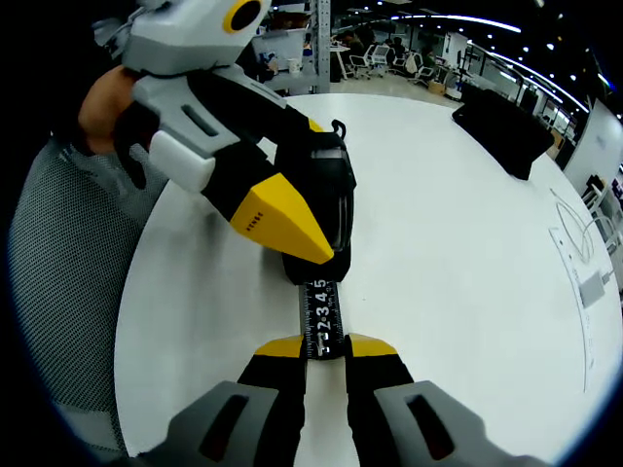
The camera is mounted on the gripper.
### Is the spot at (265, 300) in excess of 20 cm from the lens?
No.

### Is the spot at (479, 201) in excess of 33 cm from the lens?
No.

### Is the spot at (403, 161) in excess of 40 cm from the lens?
No.

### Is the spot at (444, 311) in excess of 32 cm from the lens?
No.

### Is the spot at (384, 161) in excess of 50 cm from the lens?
No.

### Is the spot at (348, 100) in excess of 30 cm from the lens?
Yes.

